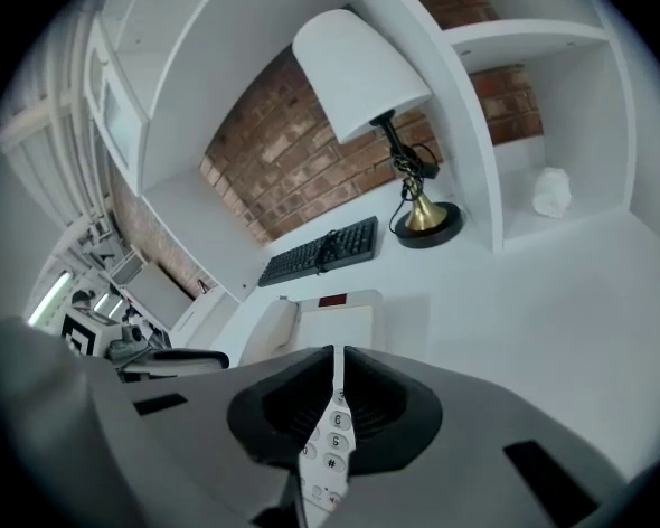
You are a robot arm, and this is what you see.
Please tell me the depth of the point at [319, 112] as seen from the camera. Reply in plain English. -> 14.3in or so.
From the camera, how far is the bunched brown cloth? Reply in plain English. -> There isn't a bunched brown cloth in this view.
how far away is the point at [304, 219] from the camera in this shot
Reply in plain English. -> Close to 24.4in.
